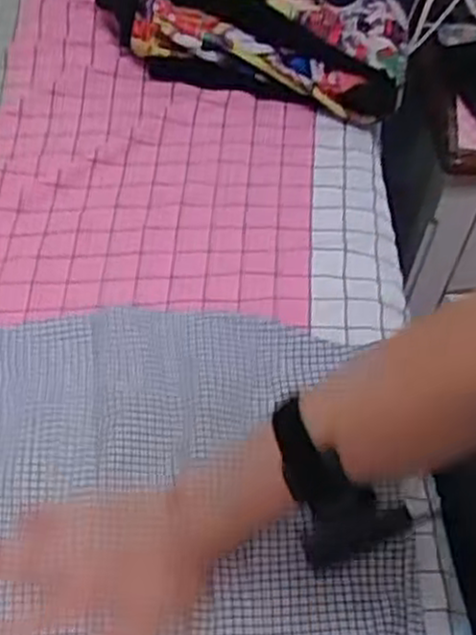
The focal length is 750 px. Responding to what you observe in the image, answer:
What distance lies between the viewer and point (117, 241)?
2.398ft

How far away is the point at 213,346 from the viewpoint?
635 mm

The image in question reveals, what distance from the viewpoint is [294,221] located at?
759mm

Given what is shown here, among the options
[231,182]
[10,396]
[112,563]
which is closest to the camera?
[112,563]

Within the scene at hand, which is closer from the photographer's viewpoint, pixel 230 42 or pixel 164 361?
pixel 164 361

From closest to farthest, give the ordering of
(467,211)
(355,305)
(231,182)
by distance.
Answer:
(355,305) → (231,182) → (467,211)

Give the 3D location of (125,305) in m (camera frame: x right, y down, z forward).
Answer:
(-0.102, -0.009, 0.681)

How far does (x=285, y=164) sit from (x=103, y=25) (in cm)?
28.1

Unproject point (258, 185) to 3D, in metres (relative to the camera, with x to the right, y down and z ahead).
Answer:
(0.019, -0.128, 0.792)

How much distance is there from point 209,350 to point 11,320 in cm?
18.7

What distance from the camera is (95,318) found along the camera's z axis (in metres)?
0.66

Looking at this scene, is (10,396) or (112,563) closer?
(112,563)

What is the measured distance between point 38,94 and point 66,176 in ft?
0.42

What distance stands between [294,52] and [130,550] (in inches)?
21.63

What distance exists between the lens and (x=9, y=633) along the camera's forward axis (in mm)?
491

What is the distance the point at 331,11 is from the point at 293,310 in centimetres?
35.5

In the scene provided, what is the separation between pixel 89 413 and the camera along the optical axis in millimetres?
594

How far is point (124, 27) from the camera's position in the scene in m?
0.90

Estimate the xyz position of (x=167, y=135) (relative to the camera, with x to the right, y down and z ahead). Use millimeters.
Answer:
(-76, -185, 828)

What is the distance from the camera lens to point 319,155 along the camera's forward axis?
0.82 m

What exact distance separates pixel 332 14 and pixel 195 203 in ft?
0.83

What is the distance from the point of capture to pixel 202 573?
1.648 ft

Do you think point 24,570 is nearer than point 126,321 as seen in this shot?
Yes
